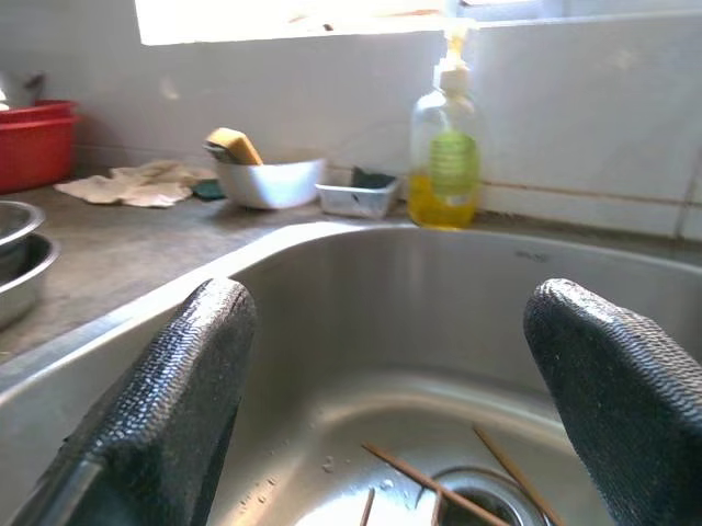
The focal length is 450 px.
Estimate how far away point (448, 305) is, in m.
0.47
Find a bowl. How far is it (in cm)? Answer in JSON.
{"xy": [281, 185], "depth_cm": 48.0}
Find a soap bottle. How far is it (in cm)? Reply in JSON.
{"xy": [446, 128], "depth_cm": 41.3}
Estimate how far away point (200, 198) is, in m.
0.56
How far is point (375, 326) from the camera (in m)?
0.47
